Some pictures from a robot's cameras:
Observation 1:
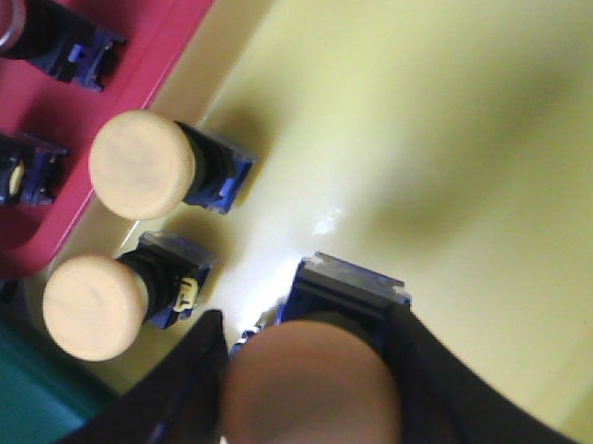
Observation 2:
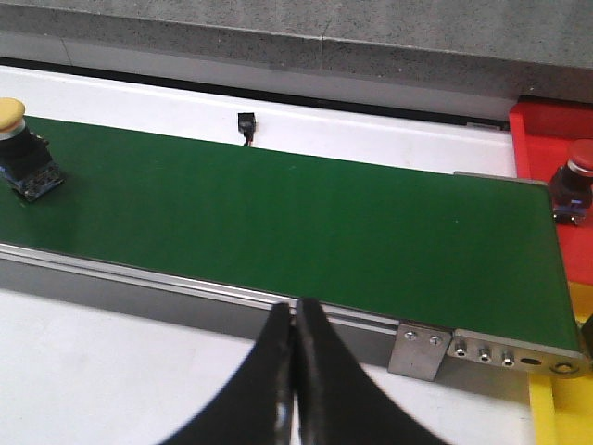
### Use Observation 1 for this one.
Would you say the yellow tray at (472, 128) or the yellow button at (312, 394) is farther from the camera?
The yellow tray

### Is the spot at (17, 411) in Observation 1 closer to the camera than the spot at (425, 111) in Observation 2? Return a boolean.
True

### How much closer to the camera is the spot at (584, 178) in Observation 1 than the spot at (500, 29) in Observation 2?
28.7 cm

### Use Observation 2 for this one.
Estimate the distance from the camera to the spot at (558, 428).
Approx. 31.1 cm

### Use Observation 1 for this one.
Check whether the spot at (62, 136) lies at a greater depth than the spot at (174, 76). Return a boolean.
True

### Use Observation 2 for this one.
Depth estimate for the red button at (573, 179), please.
Approx. 40.3 cm

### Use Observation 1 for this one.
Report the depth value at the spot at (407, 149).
Approx. 23.4 cm

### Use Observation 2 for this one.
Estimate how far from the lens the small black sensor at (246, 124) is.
Approx. 53.5 cm

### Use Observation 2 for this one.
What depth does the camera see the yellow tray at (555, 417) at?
Approx. 31.5 cm

